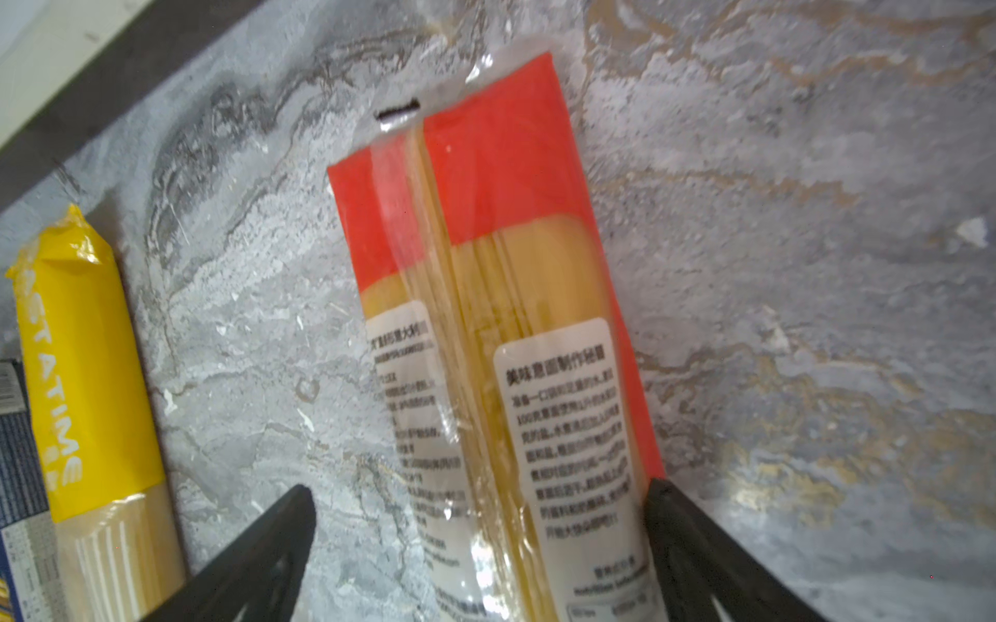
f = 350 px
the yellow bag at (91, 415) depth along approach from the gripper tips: 8cm
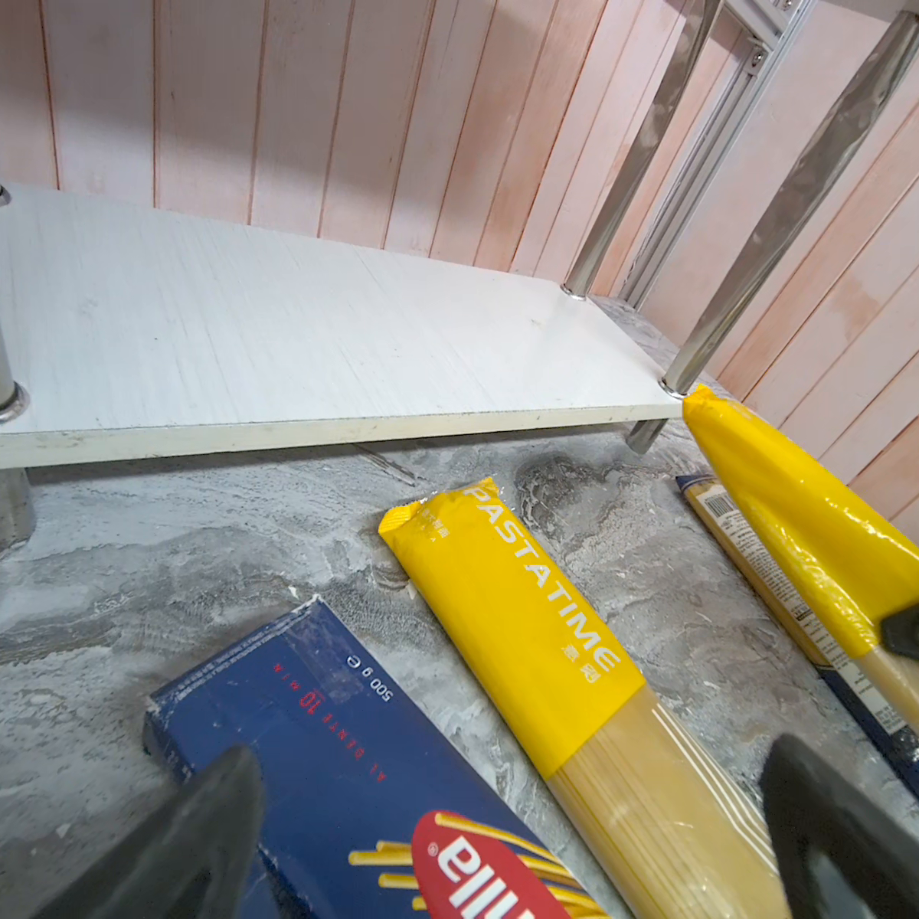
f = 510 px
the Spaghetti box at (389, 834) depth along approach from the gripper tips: 4cm
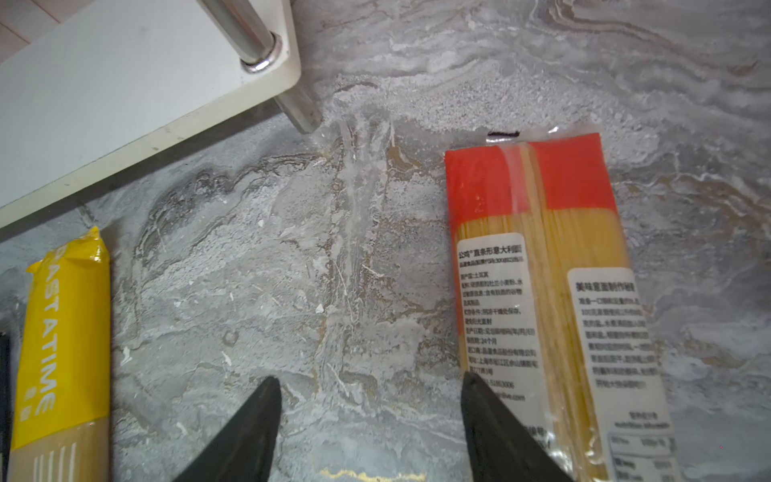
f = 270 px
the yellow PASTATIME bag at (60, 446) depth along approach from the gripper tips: 5cm
